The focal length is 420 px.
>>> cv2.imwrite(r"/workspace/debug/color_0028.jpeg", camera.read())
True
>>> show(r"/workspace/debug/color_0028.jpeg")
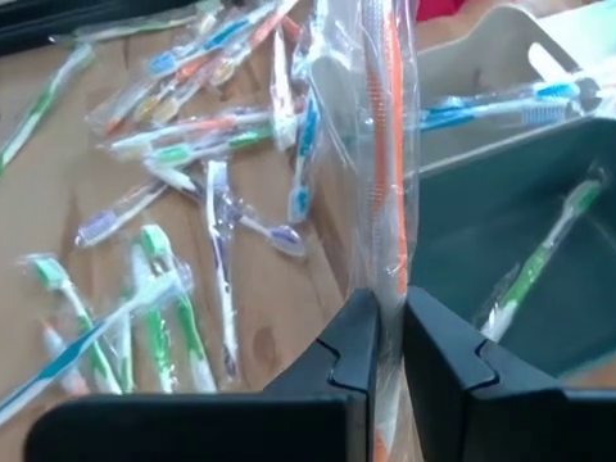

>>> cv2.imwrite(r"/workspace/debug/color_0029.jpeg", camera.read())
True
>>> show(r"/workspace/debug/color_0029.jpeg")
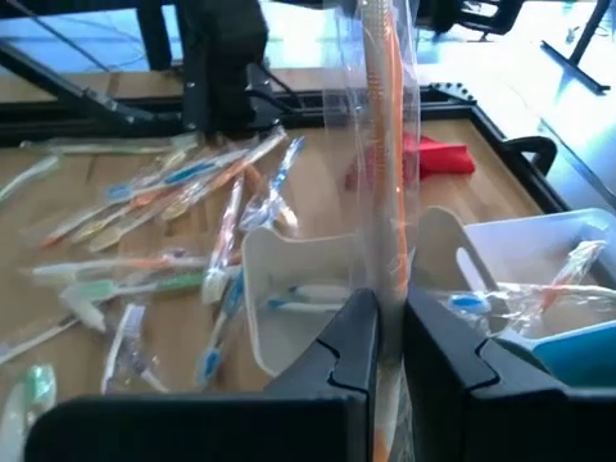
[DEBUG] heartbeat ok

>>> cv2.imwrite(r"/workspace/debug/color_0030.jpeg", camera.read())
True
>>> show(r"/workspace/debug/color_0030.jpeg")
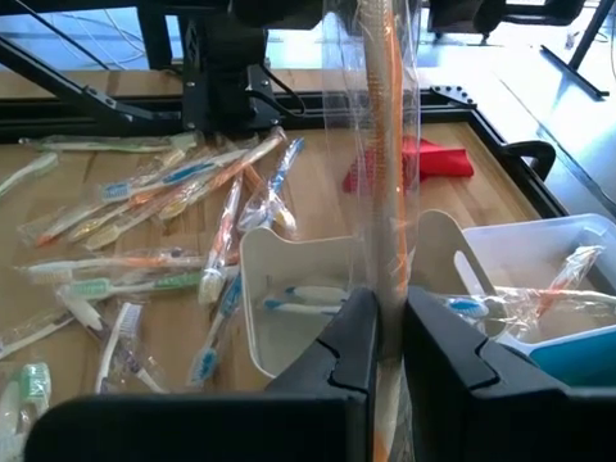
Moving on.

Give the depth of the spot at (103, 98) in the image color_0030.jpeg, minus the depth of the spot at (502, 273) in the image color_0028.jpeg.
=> 23.0 cm
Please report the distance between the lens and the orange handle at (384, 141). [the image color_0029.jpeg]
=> 8.0 cm
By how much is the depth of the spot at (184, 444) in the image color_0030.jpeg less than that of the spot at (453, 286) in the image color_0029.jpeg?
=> 33.1 cm
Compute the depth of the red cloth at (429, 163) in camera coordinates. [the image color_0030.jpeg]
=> 51.6 cm
